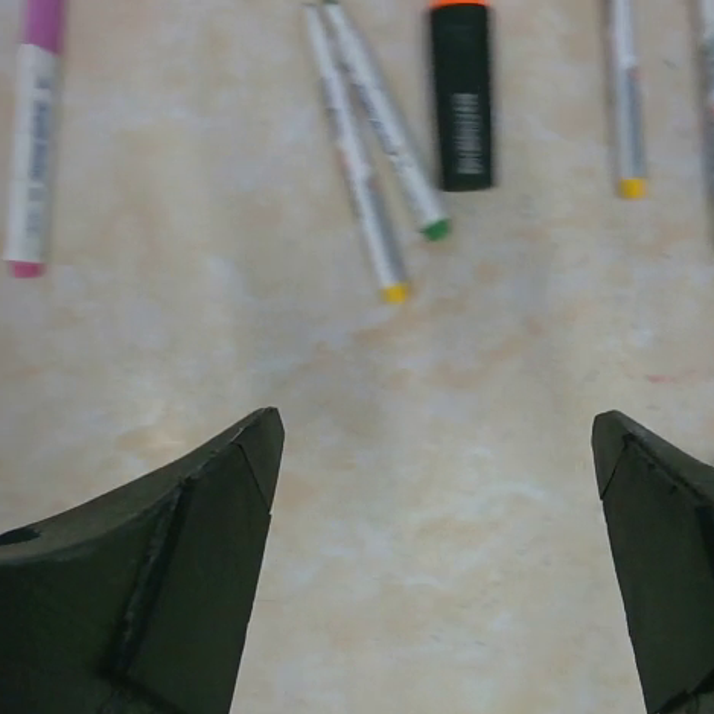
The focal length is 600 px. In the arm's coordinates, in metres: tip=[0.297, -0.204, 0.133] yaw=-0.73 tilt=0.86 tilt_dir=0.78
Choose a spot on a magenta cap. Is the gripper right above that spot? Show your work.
Magenta cap: at (41, 19)
Going straight down, the gripper lands at: (427, 392)
Offset right in the image ≈ -0.155 m
Offset up in the image ≈ 0.154 m
Image right, in the arm's axes = (cos(yaw), sin(yaw)) = (cos(-0.73), sin(-0.73)) = (0.745, -0.667)
Image up, in the arm's axes = (-sin(yaw), cos(yaw)) = (0.667, 0.745)
Move = offset right * image right + offset up * image up = -0.155 * (0.745, -0.667) + 0.154 * (0.667, 0.745) = (-0.013, 0.218) m
New position = tip + move = (0.297, -0.204) + (-0.013, 0.218) = (0.284, 0.014) m
Length of the move = sqrt((-0.013)^2 + 0.218^2) = 0.218 m
Lined up (within 0.02 m)? 0.218 >= 0.02, so no
